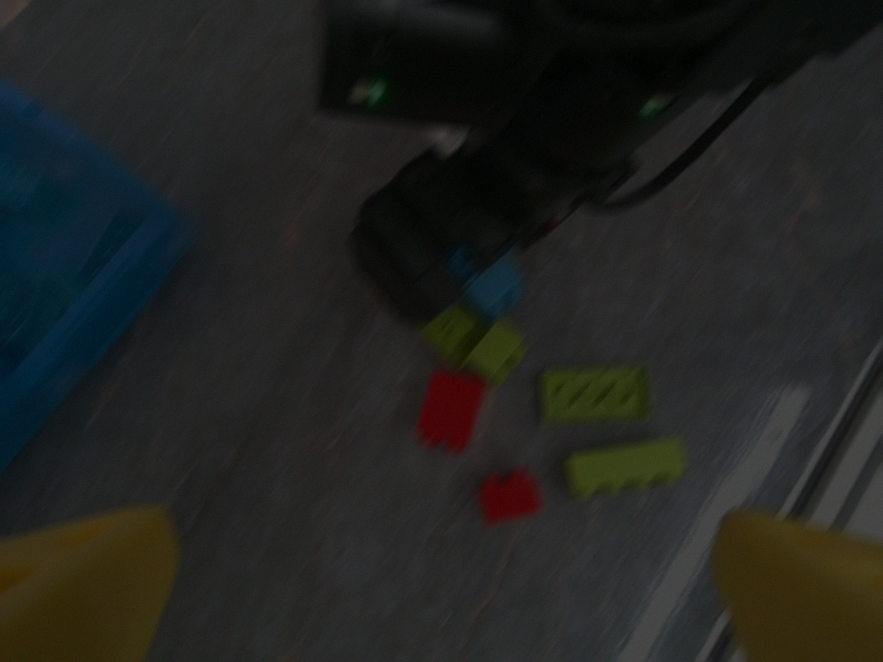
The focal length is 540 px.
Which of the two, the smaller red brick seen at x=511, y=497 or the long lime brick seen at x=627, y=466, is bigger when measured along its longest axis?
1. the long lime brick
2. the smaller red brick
1.

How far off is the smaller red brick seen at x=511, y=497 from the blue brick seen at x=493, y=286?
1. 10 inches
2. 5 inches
2.

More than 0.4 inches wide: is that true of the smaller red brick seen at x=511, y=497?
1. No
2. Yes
2.

